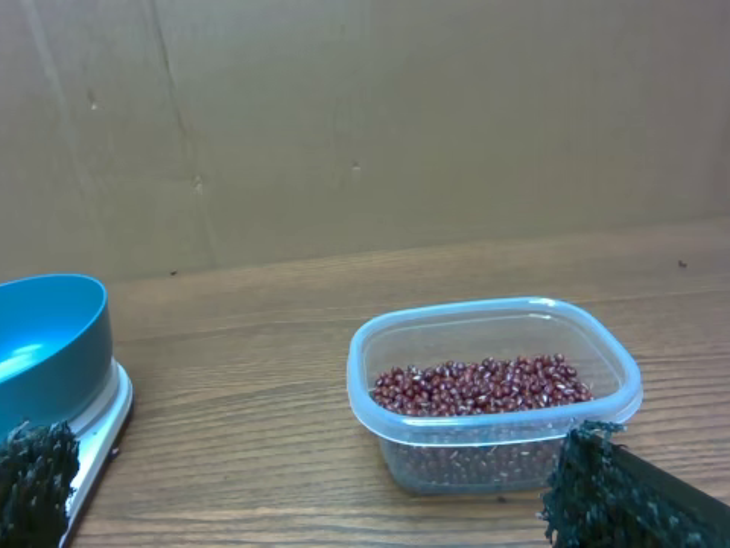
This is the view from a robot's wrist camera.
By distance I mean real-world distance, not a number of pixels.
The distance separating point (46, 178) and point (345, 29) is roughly 401 mm.
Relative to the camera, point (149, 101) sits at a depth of 540 mm.
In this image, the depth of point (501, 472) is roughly 283 mm.
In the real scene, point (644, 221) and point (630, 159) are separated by 85 mm, point to point.
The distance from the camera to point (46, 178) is 573 mm.
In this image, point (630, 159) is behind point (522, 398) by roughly 286 mm.
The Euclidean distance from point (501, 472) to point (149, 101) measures 513 mm.
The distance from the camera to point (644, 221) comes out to 637 mm.
